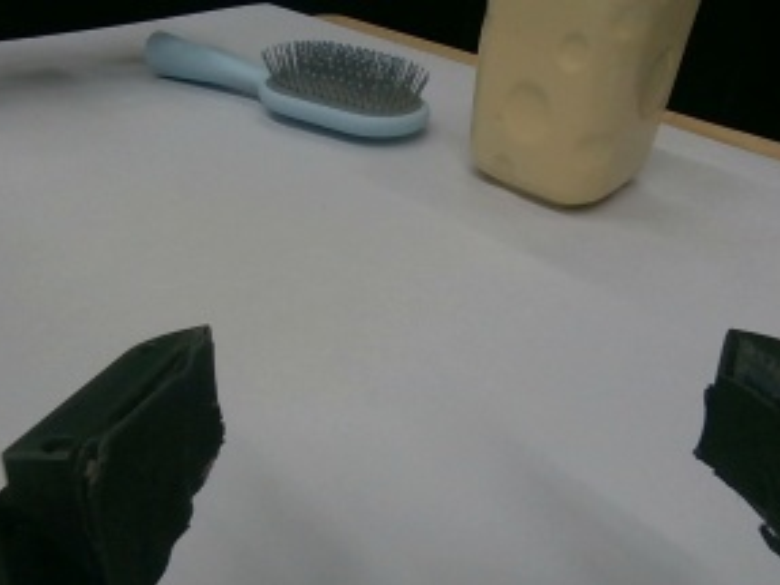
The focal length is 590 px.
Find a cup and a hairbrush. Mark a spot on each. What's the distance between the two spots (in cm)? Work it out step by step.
Cup: at (574, 93), depth ~ 27.1 cm
Hairbrush: at (316, 82), depth ~ 37.2 cm
Difference across the image ~ 14.1 cm
Depth difference = 37.2 - 27.1 = 10.1 cm
Distance = sqrt(difference across the image**2 + depth difference**2) = sqrt(14.1**2 + 10.1**2) = 17.3 cm
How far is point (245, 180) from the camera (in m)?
0.321
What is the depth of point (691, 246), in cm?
29.0
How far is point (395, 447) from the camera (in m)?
0.185
